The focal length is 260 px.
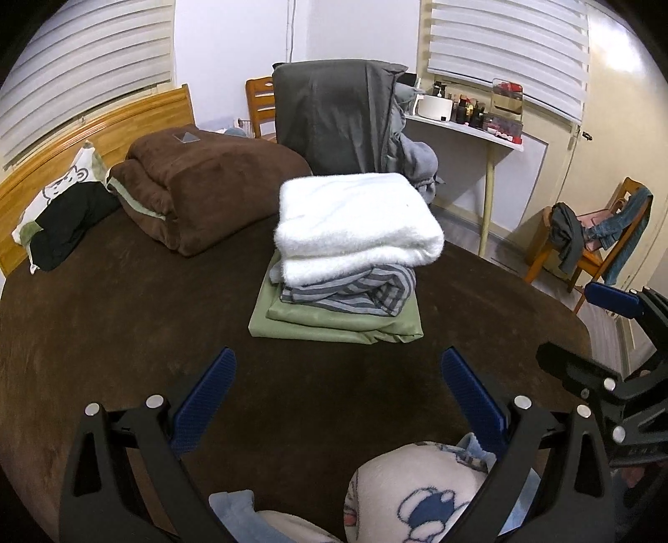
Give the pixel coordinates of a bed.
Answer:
(125, 334)

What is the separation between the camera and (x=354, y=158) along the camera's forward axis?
0.621m

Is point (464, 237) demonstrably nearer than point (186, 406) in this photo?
No

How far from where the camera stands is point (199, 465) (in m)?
0.257

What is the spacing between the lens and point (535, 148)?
3.160ft

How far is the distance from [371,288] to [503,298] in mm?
319

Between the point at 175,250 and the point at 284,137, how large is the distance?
1.597ft

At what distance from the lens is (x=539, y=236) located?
114.8 cm

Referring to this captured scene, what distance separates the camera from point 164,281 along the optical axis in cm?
52.5

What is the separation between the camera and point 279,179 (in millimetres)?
654

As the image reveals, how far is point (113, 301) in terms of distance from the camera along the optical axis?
468 mm

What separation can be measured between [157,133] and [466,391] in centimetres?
126.7

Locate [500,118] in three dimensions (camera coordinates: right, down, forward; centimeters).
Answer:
(82.1, -78.9, 90.8)

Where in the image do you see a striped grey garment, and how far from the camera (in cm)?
(355,287), 38.5 cm

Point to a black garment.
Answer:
(63, 225)

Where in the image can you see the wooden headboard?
(125, 120)

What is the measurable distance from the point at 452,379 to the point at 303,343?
34.3 centimetres

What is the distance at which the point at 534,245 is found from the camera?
1.210 m

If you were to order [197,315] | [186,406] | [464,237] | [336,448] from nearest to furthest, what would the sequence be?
[186,406] → [336,448] → [197,315] → [464,237]

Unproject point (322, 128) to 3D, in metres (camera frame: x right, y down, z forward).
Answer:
(-0.032, -0.399, 0.610)

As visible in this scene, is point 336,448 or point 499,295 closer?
point 336,448

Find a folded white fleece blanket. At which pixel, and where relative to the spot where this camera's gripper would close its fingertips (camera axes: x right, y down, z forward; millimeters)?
(355, 216), offset (29, -119, 225)

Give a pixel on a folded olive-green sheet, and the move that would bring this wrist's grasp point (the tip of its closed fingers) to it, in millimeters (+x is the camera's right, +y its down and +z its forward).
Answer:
(334, 324), offset (0, 40, 276)
